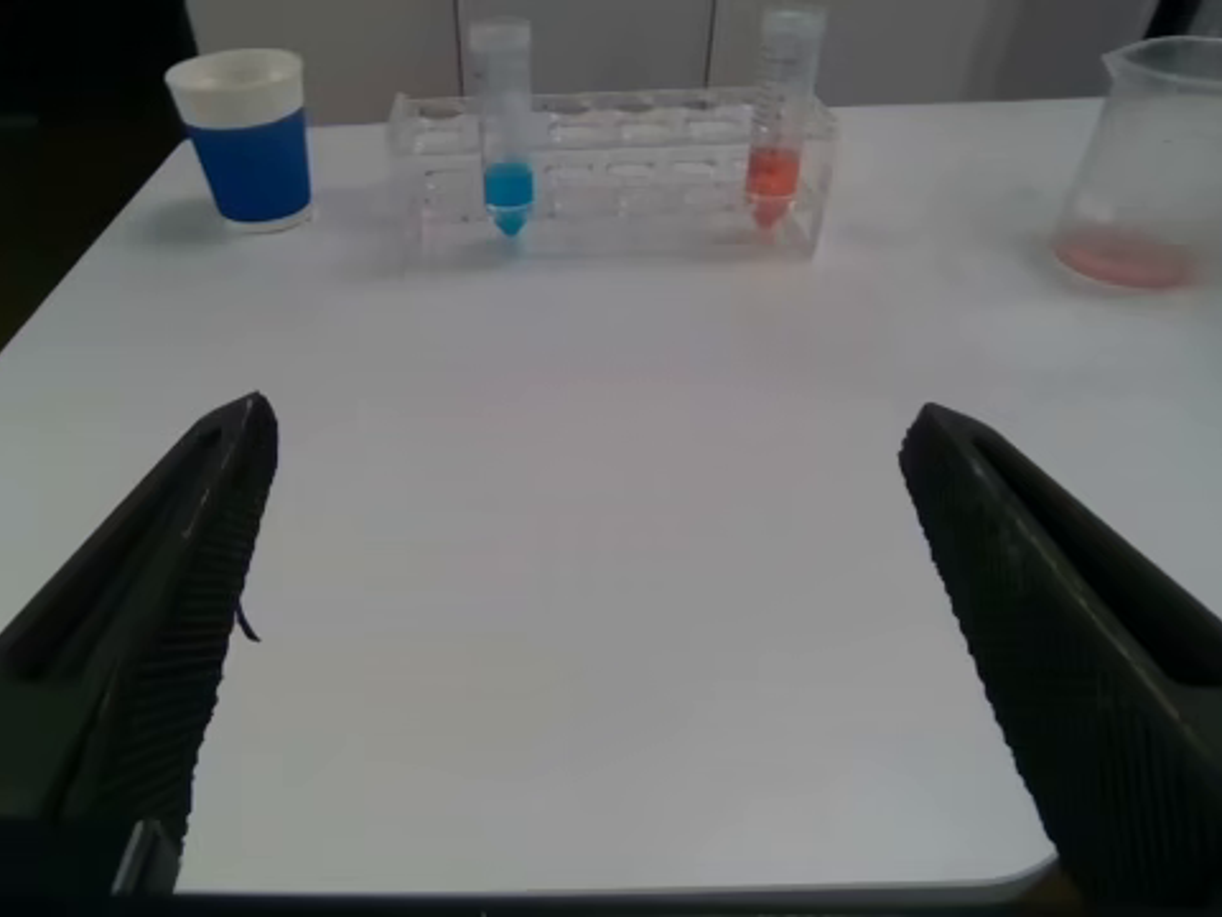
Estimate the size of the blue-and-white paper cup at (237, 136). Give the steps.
True size ≈ 10.4 cm
Edge pixels: (232, 52), (244, 227)
Apparent size = sqrt((244 - 232)^2 + (227 - 52)^2) = 175 px
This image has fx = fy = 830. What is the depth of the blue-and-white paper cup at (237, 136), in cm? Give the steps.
Depth = focal length * true size / apparent size = 830 * 10.4 / 175 = 49.3 cm
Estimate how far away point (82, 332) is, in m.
0.434
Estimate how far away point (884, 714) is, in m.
0.250
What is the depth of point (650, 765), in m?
0.240
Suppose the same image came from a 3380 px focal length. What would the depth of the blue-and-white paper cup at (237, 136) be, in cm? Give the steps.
Depth = focal length * true size / apparent size = 3380 * 10.4 / 175 = 200.9 cm
